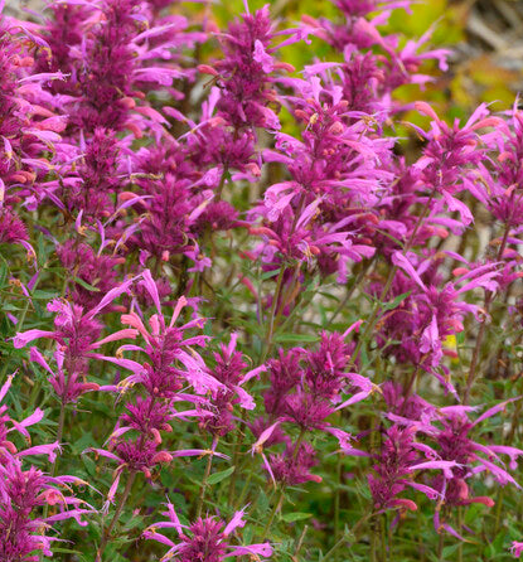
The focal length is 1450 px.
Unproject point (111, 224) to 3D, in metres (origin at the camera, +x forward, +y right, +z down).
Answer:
(2.52, -0.26, -0.10)

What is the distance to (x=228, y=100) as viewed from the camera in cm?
237

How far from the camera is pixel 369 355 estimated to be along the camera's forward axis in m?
2.54

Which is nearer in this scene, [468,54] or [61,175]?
[61,175]

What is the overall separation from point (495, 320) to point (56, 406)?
0.82m

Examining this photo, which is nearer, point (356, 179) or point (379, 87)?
point (356, 179)

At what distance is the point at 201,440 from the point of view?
2424 millimetres

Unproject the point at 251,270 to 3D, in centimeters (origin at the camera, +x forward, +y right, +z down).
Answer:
(254, -2, -2)

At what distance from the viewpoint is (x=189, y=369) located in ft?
6.84

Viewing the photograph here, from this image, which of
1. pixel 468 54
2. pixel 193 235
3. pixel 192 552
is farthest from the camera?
pixel 468 54

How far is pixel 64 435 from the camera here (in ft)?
8.31

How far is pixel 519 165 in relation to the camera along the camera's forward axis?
2.39 metres

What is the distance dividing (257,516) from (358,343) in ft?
1.32

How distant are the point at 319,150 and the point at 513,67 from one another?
356cm

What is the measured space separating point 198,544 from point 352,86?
2.83 ft

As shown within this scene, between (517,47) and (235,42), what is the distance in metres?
3.57

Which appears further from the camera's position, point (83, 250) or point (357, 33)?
point (357, 33)

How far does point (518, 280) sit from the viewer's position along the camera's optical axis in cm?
277

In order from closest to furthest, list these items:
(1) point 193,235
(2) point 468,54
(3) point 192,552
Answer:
(3) point 192,552, (1) point 193,235, (2) point 468,54

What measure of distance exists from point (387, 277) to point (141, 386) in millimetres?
694

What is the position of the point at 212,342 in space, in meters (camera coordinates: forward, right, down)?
(2.59, -0.09, 0.11)

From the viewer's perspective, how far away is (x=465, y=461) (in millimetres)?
2394

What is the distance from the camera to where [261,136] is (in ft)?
15.0
